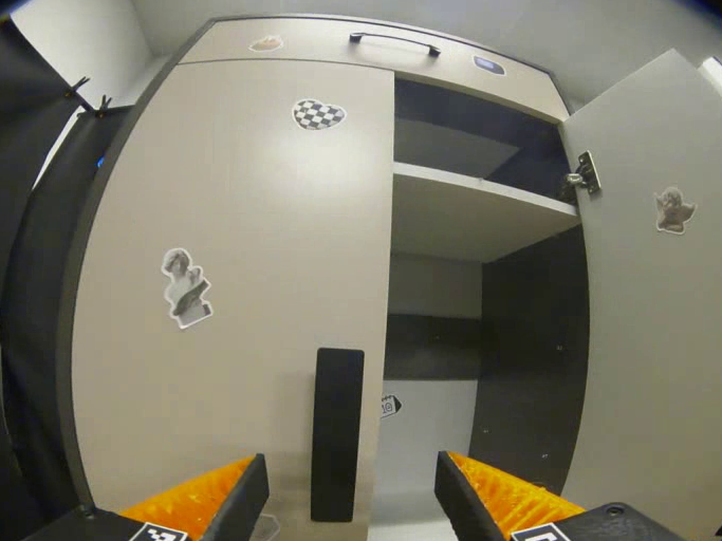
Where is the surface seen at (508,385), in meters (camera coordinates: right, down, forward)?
(0.214, 0.181, 0.425)

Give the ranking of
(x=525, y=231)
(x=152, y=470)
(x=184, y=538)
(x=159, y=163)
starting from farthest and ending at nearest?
(x=525, y=231), (x=159, y=163), (x=152, y=470), (x=184, y=538)

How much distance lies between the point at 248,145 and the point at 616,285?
0.36m

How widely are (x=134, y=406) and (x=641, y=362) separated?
1.358ft

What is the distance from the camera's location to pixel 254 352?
0.22 m

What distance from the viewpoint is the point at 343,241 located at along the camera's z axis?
0.25 metres

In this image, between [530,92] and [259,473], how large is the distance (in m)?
0.52

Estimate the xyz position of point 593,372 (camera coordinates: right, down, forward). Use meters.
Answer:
(0.237, 0.108, 0.269)

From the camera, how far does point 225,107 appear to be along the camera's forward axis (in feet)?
0.87

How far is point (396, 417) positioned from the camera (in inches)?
18.85

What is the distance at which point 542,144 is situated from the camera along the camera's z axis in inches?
15.28

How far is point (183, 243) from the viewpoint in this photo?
224mm

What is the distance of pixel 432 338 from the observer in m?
0.52

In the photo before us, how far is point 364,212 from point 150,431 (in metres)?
0.25

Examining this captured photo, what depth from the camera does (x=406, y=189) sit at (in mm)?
322

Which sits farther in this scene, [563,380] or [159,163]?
[563,380]

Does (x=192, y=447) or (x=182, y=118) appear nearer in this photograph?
(x=192, y=447)
